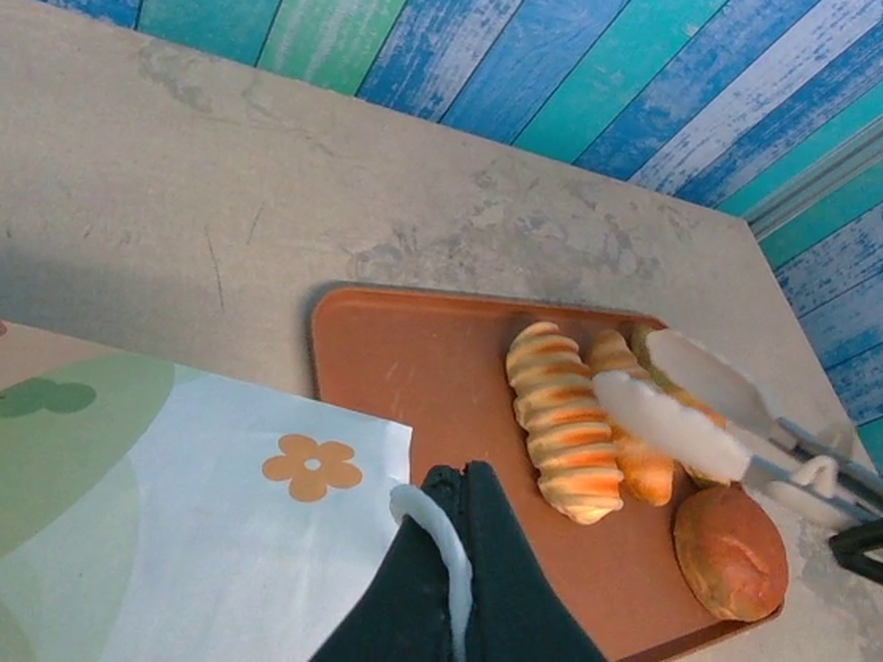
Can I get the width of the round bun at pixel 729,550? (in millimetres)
81 millimetres
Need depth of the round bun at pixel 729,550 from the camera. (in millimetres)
444 millimetres
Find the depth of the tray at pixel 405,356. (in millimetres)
433 millimetres
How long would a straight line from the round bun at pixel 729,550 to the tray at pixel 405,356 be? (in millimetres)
273 millimetres
